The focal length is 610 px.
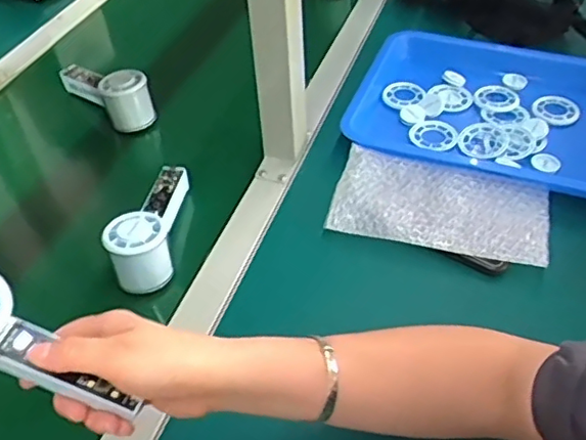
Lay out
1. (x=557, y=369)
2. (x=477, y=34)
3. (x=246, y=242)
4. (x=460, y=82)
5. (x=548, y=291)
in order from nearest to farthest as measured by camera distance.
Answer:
(x=557, y=369)
(x=548, y=291)
(x=246, y=242)
(x=460, y=82)
(x=477, y=34)

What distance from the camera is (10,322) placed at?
0.39m

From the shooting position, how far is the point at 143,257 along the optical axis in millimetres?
589

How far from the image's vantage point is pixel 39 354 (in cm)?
38.1

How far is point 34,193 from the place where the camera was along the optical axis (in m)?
0.97

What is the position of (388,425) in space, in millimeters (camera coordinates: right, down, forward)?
(67, 144, 425)

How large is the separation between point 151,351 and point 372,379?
150 mm

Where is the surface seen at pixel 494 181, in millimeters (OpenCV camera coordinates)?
(222, -42, 661)

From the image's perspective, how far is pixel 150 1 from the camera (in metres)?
1.65

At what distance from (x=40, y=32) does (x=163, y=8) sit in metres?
0.73

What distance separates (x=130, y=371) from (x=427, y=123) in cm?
52.6

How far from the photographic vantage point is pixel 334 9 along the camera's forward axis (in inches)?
41.61

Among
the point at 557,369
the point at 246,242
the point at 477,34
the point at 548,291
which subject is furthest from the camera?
the point at 477,34

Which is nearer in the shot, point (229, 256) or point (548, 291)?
point (548, 291)

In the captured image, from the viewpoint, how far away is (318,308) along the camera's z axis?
72.4cm

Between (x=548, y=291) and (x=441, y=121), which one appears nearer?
(x=548, y=291)

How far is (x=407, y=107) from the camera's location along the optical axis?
2.554 feet

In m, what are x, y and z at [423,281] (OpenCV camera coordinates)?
(0.139, 0.066, 0.642)

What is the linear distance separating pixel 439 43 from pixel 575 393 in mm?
622

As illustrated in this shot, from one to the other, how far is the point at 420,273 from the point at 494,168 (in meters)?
0.15

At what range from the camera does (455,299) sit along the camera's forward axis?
2.101 feet

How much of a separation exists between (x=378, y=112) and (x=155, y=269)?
1.173ft

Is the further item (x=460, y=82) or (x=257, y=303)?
(x=460, y=82)
